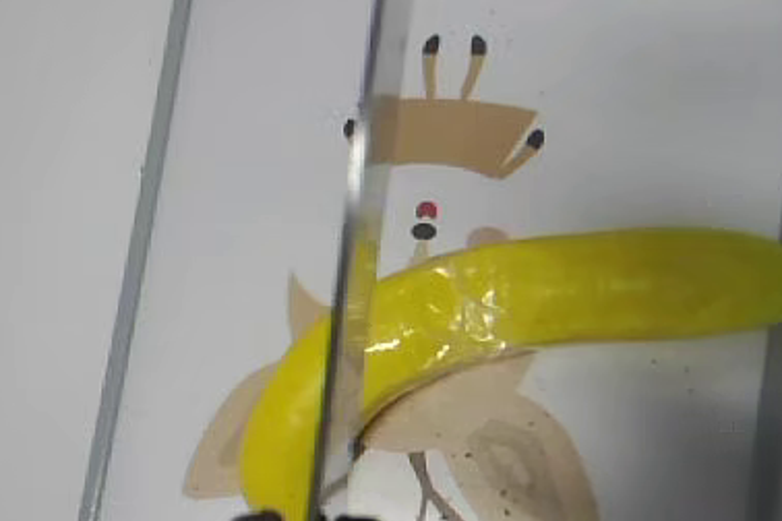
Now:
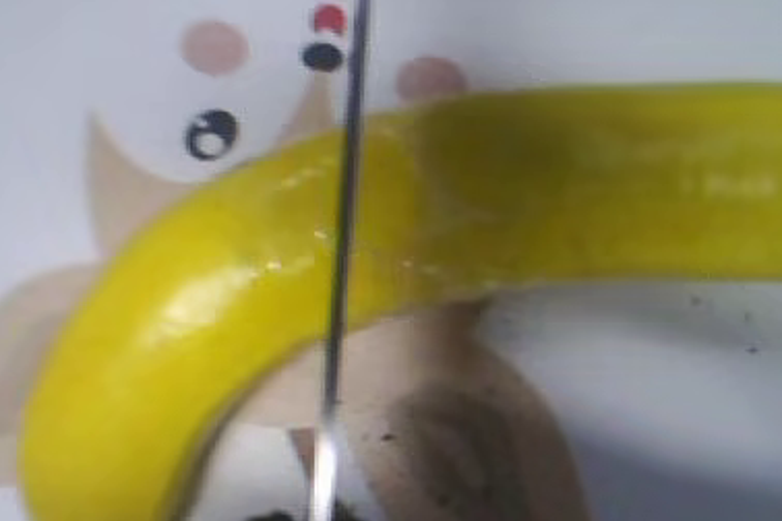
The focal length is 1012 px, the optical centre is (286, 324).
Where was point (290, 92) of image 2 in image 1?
[406, 252]
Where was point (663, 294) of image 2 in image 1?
[629, 357]
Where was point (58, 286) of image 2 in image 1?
[272, 372]
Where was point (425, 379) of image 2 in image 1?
[490, 418]
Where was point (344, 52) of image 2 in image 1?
[436, 228]
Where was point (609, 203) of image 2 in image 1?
[560, 301]
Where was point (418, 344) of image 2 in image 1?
[481, 395]
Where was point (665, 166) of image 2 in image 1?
[590, 278]
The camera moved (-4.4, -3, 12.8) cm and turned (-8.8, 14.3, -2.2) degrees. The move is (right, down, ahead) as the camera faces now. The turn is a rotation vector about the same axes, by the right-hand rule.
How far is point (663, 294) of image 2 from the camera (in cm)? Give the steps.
In image 1: (629, 357)
Lens distortion: small
Corrected for the turn = (629, 357) rotated by (8.8, -14.3, 2.2) degrees = (367, 210)
Parallax in x = 367 − 663 = -296 px
Pixels from centre = 367 − 286 = 81 px
Depth = (focal length × move right − pixels from centre × move ahead) ÷ parallax = (1012 × (-4.4) − 81 × 12.8) ÷ (-296) = (-4452.8 − 1036.8) ÷ (-296) = -5489.6 ÷ (-296) = 18.5 cm
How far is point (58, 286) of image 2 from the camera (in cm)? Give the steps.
In image 1: (272, 372)
Lens distortion: small
Corrected for the turn = (272, 372) rotated by (8.8, -14.3, 2.2) degrees = (13, 209)
Parallax in y = 209 − 286 = -77 px
Pixels from centre = 209 − 324 = -115 px
Depth = (focal length × move down − pixels from centre × move ahead) ÷ parallax = (1012 × (-3) − (-115) × 12.8) ÷ (-77) = (-3036 − (-1472)) ÷ (-77) = -1564 ÷ (-77) = 20.3 cm
